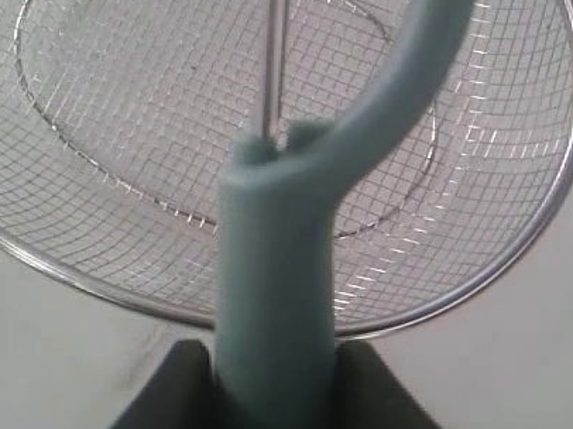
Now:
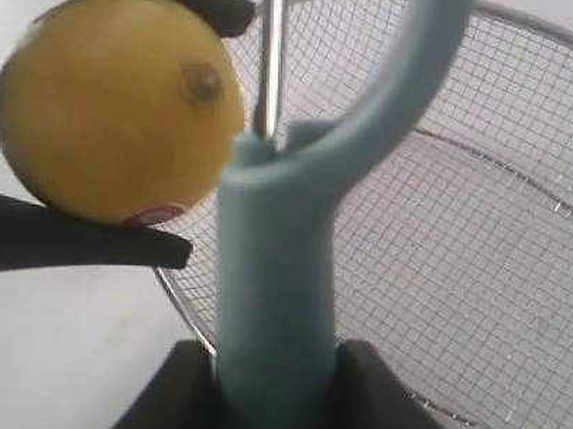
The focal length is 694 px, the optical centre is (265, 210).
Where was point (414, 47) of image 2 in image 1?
moved
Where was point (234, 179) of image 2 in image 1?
moved
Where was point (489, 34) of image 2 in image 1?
out of view
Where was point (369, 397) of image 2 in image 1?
on the gripper
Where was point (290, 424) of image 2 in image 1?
moved
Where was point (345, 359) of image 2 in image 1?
on the gripper
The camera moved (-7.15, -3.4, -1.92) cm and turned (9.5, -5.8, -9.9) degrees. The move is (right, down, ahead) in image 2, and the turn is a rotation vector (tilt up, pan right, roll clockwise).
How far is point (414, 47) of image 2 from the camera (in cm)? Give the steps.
In image 1: it moved, so can't triangulate
Depth ~ 10.1 cm
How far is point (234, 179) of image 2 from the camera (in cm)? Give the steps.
In image 1: it moved, so can't triangulate
Depth ~ 10.4 cm
